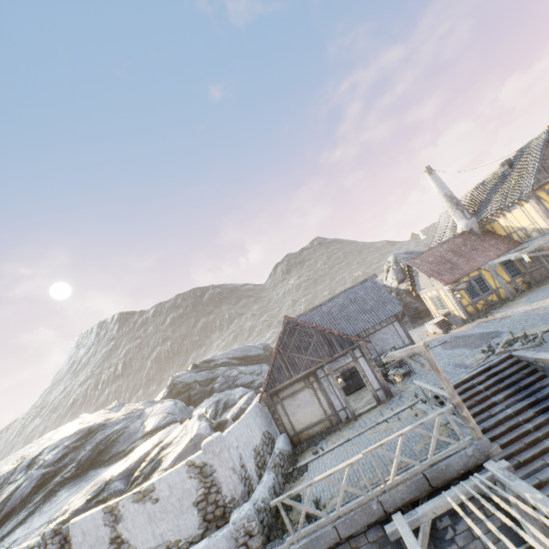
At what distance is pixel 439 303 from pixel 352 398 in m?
11.0

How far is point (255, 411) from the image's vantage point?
42.9 ft

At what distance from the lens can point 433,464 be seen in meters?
7.82

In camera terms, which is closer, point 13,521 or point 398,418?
point 398,418

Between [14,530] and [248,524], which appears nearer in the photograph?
[248,524]

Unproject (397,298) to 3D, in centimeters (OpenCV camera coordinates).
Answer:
(1293, 248, 2884)

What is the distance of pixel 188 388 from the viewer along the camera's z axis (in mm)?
29875

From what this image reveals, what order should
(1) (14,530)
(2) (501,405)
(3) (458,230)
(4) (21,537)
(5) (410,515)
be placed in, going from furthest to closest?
(3) (458,230) > (1) (14,530) > (4) (21,537) > (2) (501,405) > (5) (410,515)

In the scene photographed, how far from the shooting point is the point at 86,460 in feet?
59.0

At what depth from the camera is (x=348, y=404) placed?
44.3ft

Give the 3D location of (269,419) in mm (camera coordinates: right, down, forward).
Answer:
(-240, 7411, 13992)

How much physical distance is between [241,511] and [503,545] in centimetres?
704

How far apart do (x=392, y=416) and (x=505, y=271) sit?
50.8 ft

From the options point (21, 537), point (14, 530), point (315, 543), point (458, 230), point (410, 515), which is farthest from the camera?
point (458, 230)

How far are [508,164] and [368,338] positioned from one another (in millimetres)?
16306

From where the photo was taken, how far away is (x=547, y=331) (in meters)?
12.0

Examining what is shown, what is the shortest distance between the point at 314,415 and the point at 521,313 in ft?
43.3

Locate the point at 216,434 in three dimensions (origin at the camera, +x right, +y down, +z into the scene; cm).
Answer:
(-206, 568, 975)

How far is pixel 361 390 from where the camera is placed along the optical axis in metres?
17.1

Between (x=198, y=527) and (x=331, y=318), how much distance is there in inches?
558

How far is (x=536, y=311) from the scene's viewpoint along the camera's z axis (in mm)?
14805

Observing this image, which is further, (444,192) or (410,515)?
(444,192)

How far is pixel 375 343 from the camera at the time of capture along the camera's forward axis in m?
19.3
